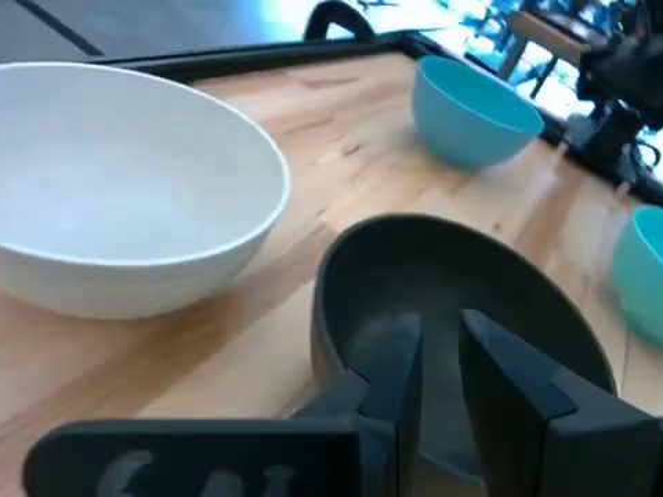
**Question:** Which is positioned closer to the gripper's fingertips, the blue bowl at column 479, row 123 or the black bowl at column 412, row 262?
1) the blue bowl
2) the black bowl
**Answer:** 2

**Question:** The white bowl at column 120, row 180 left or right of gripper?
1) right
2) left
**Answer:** 2

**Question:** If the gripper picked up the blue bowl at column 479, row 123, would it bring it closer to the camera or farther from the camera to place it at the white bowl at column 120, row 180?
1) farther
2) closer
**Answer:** 2

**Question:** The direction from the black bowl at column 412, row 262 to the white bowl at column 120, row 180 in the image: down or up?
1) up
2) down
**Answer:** 1

